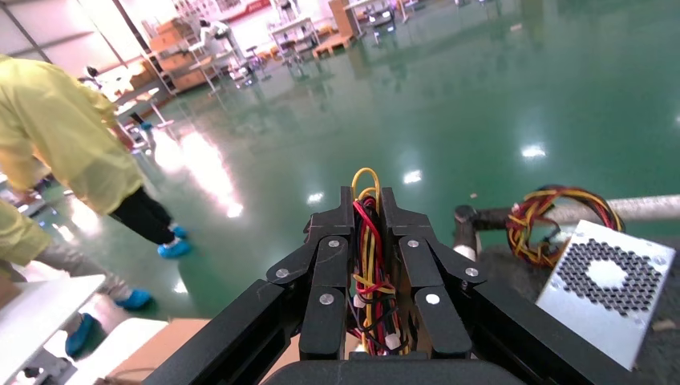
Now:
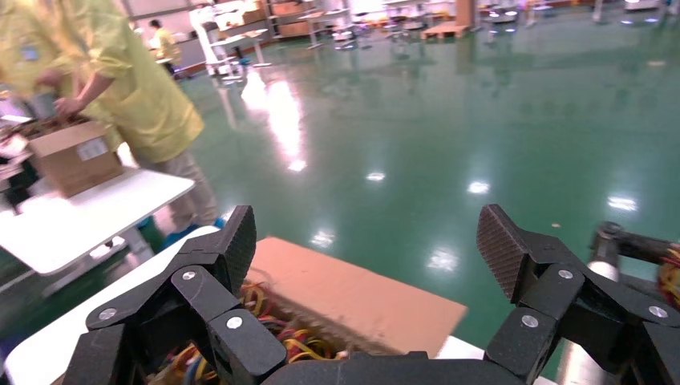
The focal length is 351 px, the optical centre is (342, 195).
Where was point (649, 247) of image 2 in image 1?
[495, 218]
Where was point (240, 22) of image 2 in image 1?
[130, 87]
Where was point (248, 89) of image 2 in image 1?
[159, 151]
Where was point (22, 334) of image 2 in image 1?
out of view
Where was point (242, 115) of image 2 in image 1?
[160, 179]
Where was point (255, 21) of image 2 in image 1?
[145, 83]
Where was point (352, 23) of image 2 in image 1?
[245, 59]
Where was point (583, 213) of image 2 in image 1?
[492, 177]
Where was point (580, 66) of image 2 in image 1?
[455, 47]
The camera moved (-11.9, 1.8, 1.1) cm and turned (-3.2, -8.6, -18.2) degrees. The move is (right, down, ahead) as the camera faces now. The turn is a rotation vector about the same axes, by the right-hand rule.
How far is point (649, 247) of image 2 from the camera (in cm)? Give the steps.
In image 1: (495, 218)
Lens distortion: small
Corrected for the turn = (495, 218) rotated by (3.2, 8.6, 18.2) degrees = (547, 258)
Disparity in x = 547 - 649 = -102 px
Pixels from centre = 547 - 342 = 205 px
Depth = (focal length * move right - pixels from centre * move ahead) / disparity = (351 * (-11.9) - 205 * 1.1) / (-102) = (-4176.9 - 225.5) / (-102) = -4402.4 / (-102) = 43.2 cm
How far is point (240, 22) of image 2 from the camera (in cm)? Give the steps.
In image 1: (130, 87)
Lens distortion: small
Corrected for the turn = (130, 87) rotated by (3.2, 8.6, 18.2) degrees = (236, 23)
Disparity in x = 236 - 240 = -4 px, too small to triangulate
Estimated depth ~ 623.8 cm
